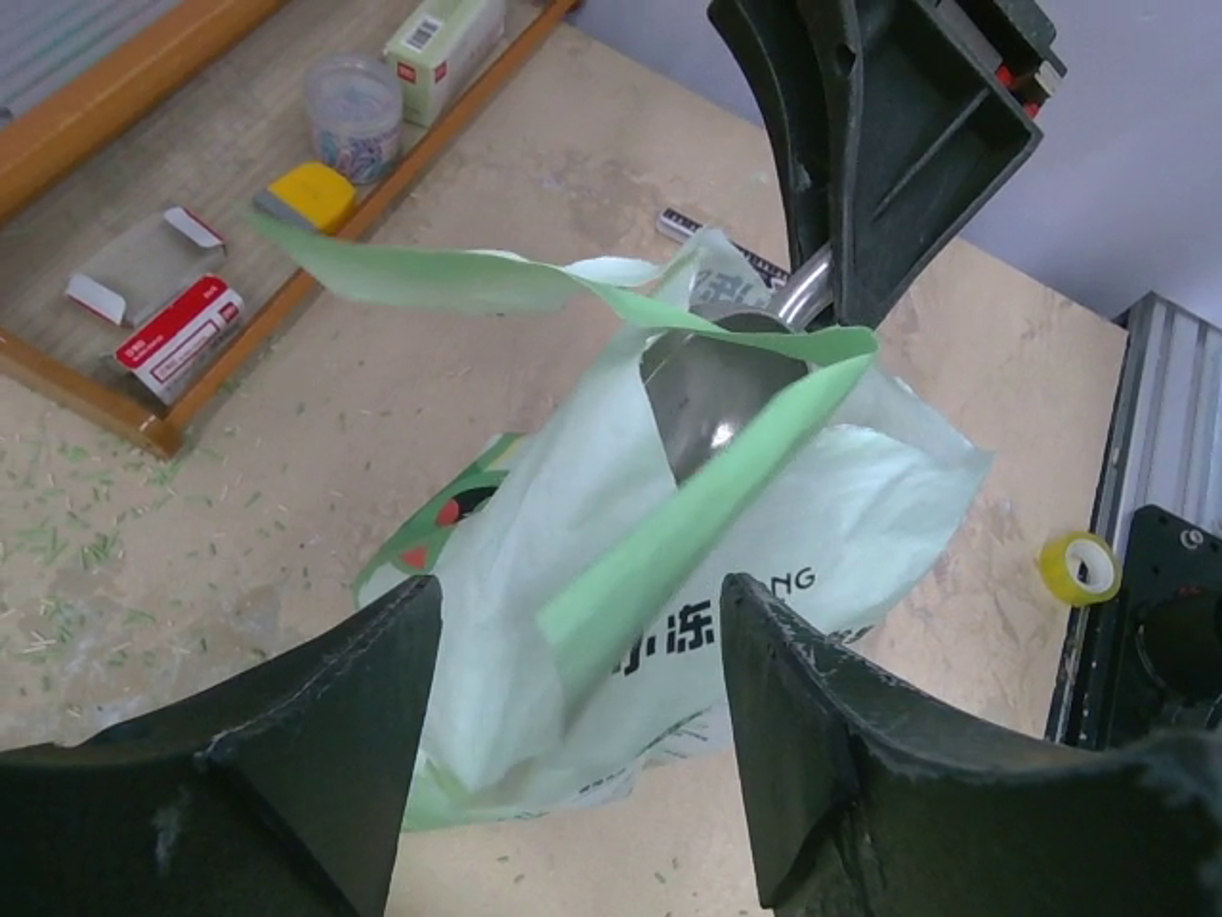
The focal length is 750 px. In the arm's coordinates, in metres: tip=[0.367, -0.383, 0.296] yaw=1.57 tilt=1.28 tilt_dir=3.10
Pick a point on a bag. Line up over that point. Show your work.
Bag: at (854, 505)
Going straight down, the gripper lands at: (579, 589)
Gap right in the picture ≈ 0.082 m
Gap up in the picture ≈ 0.039 m
Picture right, in the arm's axes = (cos(yaw), sin(yaw)) = (cos(1.57), sin(1.57)) = (0.001, 1.000)
Picture up, in the arm's axes = (-sin(yaw), cos(yaw)) = (-1.000, 0.001)
Move = gap right × picture right + gap up × picture up = 0.082 × (0.001, 1.000) + 0.039 × (-1.000, 0.001) = (-0.039, 0.082) m
Target = tip + move = (0.367, -0.383) + (-0.039, 0.082) = (0.328, -0.301) m
Distance to move = √((-0.039)² + 0.082²) = 0.091 m
Already lined up (within 0.02 m)? 0.091 ≥ 0.02, so no
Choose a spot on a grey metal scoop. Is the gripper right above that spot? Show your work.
Grey metal scoop: at (697, 373)
Going straight down, the gripper lands at: (579, 589)
Gap right in the picture ≈ 0.030 m
Gap up in the picture ≈ 0.061 m
Picture right, in the arm's axes = (cos(yaw), sin(yaw)) = (cos(1.57), sin(1.57)) = (0.001, 1.000)
Picture up, in the arm's axes = (-sin(yaw), cos(yaw)) = (-1.000, 0.001)
Move = gap right × picture right + gap up × picture up = 0.030 × (0.001, 1.000) + 0.061 × (-1.000, 0.001) = (-0.061, 0.030) m
Target = tip + move = (0.367, -0.383) + (-0.061, 0.030) = (0.306, -0.353) m
Distance to move = √((-0.061)² + 0.030²) = 0.068 m
Lined up (within 0.02 m)? 0.068 ≥ 0.02, so no
